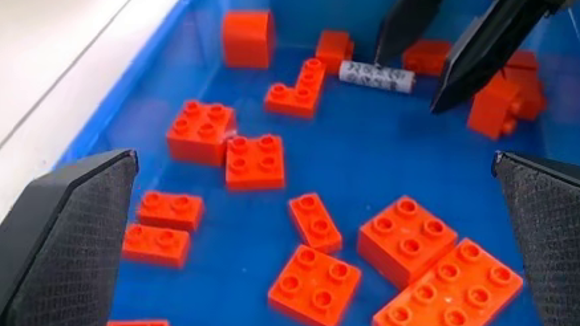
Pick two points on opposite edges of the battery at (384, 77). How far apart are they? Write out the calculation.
Actual size ≈ 4.5 cm
Edge pixels: (340, 70), (415, 83)
Size in the image = √((415 − 340)² + (83 − 70)²) = 76 px
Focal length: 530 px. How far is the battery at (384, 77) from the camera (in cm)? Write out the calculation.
Depth = focal length × actual size ÷ size in the image = 530 × 4.5 ÷ 76 = 31.4 cm
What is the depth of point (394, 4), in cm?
30.7
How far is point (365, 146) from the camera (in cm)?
28.9
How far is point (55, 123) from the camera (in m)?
0.33
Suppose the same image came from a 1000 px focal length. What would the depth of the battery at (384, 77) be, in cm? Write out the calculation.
Depth = focal length × actual size ÷ size in the image = 1000 × 4.5 ÷ 76 = 59.2 cm
